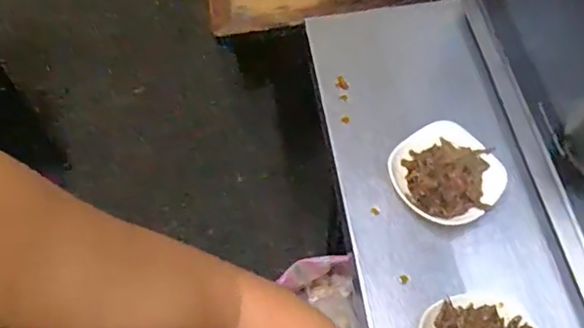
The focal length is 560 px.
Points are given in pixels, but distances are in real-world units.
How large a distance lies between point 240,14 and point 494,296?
1.667 feet

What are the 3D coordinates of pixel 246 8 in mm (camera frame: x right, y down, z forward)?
(-64, -220, 796)

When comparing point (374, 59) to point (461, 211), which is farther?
point (374, 59)

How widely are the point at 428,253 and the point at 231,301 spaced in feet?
0.847

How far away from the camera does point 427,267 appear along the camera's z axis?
0.530m

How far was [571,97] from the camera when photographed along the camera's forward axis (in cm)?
59.3

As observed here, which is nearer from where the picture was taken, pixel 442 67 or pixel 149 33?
pixel 442 67

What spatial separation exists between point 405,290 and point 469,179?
12.6 cm

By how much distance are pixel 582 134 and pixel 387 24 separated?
0.861ft

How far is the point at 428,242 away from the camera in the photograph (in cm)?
53.9

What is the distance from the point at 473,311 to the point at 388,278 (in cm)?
8.2

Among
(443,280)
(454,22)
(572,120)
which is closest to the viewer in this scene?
(443,280)

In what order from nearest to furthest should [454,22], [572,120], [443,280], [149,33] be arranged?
[443,280], [572,120], [454,22], [149,33]

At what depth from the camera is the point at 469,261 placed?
53.0 cm

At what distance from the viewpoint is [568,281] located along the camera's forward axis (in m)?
0.572

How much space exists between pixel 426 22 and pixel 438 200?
0.275 m

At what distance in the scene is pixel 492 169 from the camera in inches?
22.33

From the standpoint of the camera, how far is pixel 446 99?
74.4 cm

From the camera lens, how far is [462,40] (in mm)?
711

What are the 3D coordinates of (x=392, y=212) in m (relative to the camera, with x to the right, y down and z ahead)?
(0.099, 0.048, 0.559)

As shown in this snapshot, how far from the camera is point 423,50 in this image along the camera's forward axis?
2.386 ft

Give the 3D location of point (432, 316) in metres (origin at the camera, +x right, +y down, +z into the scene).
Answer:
(0.125, 0.136, 0.500)

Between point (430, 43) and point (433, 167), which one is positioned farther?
point (430, 43)
